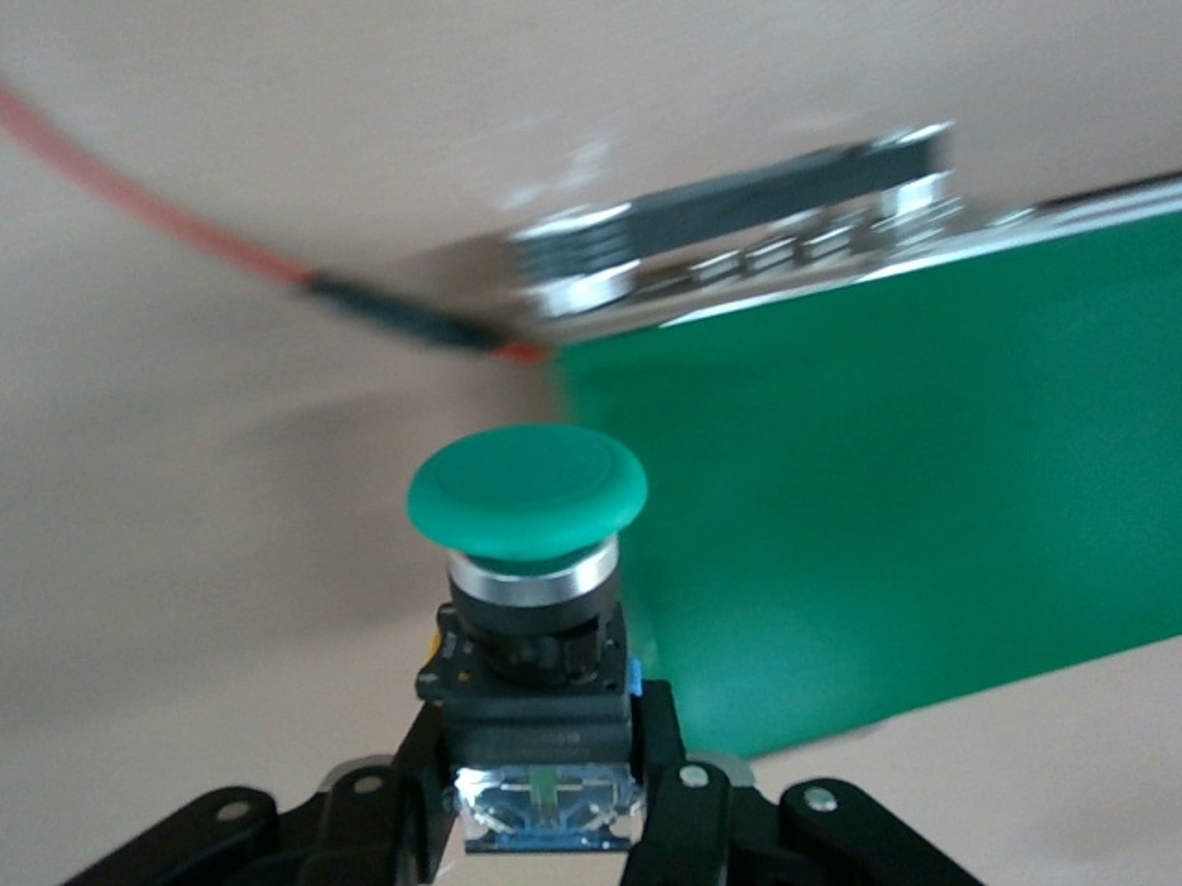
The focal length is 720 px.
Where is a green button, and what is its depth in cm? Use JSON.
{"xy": [519, 493], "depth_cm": 10.9}
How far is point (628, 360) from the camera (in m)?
0.172
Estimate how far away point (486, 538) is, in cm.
10.4
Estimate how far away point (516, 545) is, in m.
0.103
